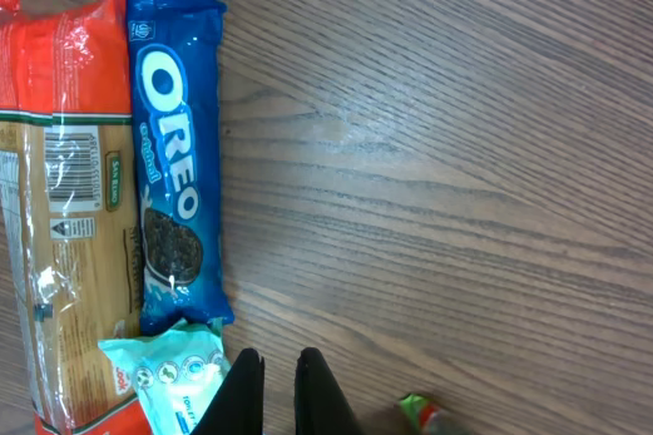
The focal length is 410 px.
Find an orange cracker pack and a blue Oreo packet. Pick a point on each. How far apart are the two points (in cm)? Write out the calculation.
Orange cracker pack: pixel (54, 55), depth ~ 19.2 cm
Blue Oreo packet: pixel (174, 25), depth ~ 20.1 cm
Difference across the image ~ 5.8 cm
Depth difference = 20.1 - 19.2 = 0.9 cm
Distance = sqrt(difference across the image**2 + depth difference**2) = sqrt(5.8**2 + 0.9**2) = 5.9 cm
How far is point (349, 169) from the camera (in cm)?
25.6
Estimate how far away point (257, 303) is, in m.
0.280
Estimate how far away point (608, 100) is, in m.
0.247
